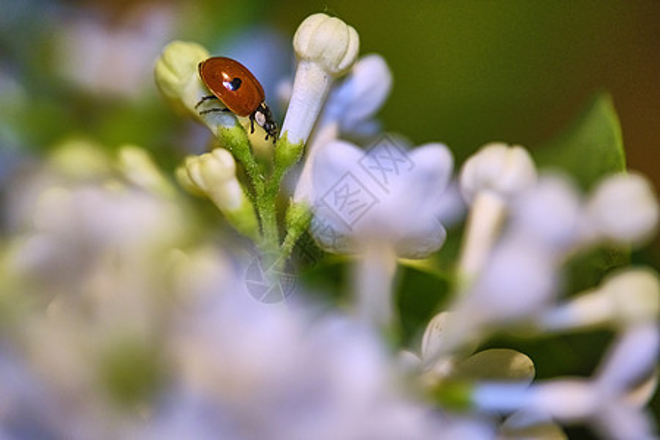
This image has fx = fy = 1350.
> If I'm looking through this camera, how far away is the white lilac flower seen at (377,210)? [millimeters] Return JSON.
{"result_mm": 74}
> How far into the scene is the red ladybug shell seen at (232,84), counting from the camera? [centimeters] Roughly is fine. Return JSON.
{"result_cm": 9}
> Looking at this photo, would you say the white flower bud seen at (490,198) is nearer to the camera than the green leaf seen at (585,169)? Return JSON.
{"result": true}
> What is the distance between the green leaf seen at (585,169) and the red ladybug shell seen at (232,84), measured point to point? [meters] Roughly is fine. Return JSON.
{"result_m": 0.03}
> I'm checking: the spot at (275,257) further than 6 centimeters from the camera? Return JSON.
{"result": true}
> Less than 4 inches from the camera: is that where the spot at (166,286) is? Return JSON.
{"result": true}
